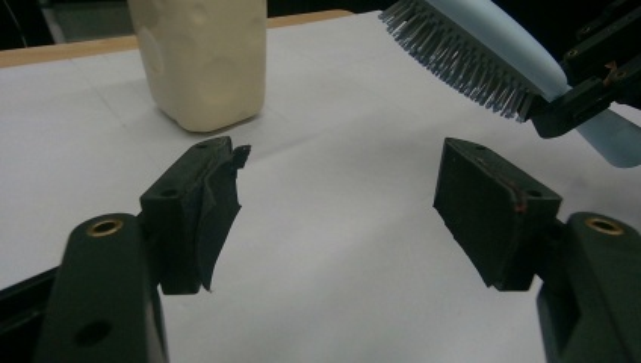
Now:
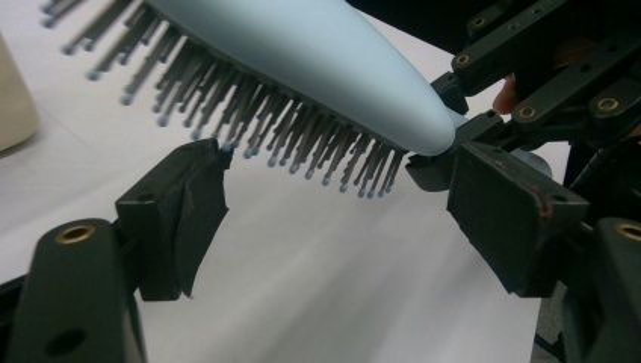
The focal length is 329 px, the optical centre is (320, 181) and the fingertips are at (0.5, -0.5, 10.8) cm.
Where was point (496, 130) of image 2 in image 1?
[596, 89]
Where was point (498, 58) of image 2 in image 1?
[600, 49]
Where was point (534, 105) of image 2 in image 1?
[625, 69]
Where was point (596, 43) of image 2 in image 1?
out of view
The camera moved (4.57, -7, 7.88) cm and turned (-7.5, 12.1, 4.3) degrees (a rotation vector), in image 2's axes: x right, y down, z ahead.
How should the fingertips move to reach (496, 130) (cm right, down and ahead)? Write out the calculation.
Match in image 1: (596, 89)
Lens distortion: small
With the camera's turn undone = (596, 89) rotated by (7.5, -12.1, -4.3) degrees = (495, 40)
Disparity in y = 40 - 130 = -90 px
Pixels from centre = 40 - 181 = -141 px
Depth = (focal length * move down - pixels from centre * move ahead) / disparity = (329 * (-7) - (-141) * 7.88) / (-90) = (-2303 - (-1111.08)) / (-90) = -1191.92 / (-90) = 13.2 cm
Right of the camera = (x - centre x) * depth / focal length = (496 - 320) * 13.2 / 329 = 7.1 cm
Down from the camera = (y - centre y) * depth / focal length = (130 - 181) * 13.2 / 329 = -2.0 cm
Offset = (right, down, depth) - fingertips = (7.1, -2.0, 13.2) - (0.5, -0.5, 10.8) = (6.6, -1.5, 2.4) cm
Would the fingertips close on that exact spot? no
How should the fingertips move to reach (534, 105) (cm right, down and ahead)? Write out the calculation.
Match in image 1: (625, 69)
Lens distortion: small
With the camera's turn undone = (625, 69) rotated by (7.5, -12.1, -4.3) degrees = (518, 21)
Disparity in y = 21 - 105 = -84 px
Pixels from centre = 21 - 181 = -160 px
Depth = (focal length * move down - pixels from centre * move ahead) / disparity = (329 * (-7) - (-160) * 7.88) / (-84) = (-2303 - (-1260.8)) / (-84) = -1042.2 / (-84) = 12.4 cm
Right of the camera = (x - centre x) * depth / focal length = (534 - 320) * 12.4 / 329 = 8.1 cm
Down from the camera = (y - centre y) * depth / focal length = (105 - 181) * 12.4 / 329 = -2.9 cm
Offset = (right, down, depth) - fingertips = (8.1, -2.9, 12.4) - (0.5, -0.5, 10.8) = (7.6, -2.4, 1.6) cm
Would the fingertips close on that exact spot? no
